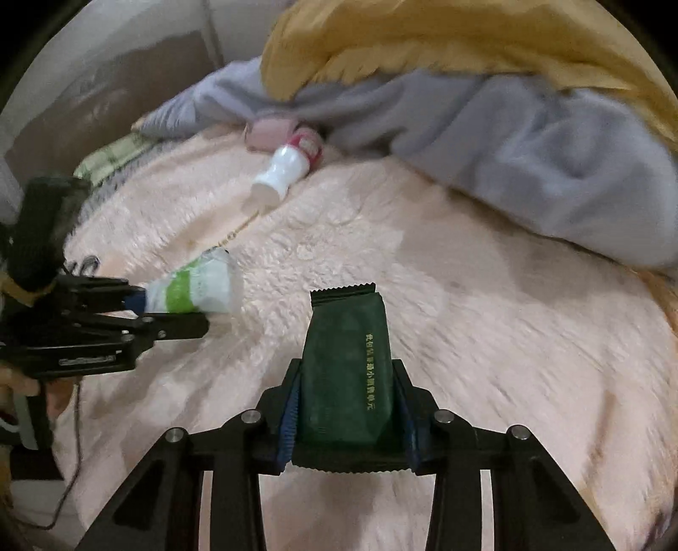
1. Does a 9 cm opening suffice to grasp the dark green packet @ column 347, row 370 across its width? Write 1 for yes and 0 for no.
1
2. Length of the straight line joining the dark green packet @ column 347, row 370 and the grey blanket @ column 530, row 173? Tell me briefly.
It comes to 15.5 cm.
